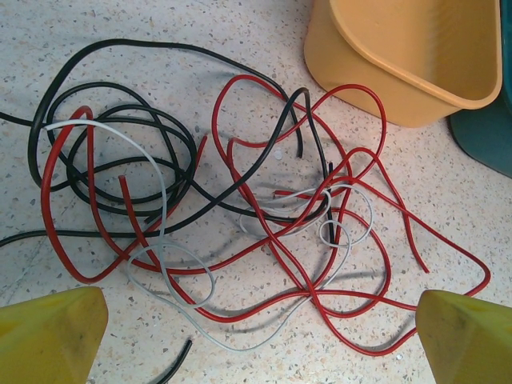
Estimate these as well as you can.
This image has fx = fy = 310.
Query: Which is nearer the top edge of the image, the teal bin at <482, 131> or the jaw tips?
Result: The teal bin at <482, 131> is closer to the top edge than the jaw tips.
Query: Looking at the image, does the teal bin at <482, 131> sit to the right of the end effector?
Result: yep
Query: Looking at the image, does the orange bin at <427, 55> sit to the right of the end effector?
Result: yep
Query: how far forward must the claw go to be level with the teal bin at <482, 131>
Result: Roughly 207 millimetres.
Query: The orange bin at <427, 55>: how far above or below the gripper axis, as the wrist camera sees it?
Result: Estimate: 53 millimetres up.
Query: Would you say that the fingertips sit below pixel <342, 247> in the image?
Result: Yep.
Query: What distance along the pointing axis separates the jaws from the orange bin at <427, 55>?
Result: 291 millimetres in the pointing direction.
